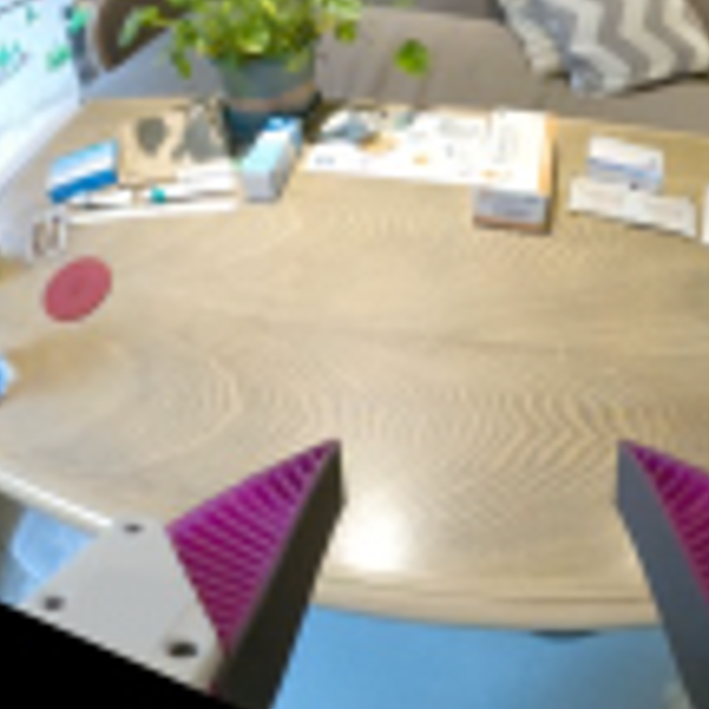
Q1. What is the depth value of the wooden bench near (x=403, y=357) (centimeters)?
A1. Approx. 49.2 cm

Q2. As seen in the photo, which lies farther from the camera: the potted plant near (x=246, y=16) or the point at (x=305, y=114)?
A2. The point at (x=305, y=114)

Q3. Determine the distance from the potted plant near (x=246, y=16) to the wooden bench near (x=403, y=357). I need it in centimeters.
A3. Approx. 41.4 cm

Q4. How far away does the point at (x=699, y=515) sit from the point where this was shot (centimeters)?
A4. Approx. 10.2 cm

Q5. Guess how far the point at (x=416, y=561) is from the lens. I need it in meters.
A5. Approx. 0.389 m

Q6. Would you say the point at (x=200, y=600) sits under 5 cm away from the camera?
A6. Nope

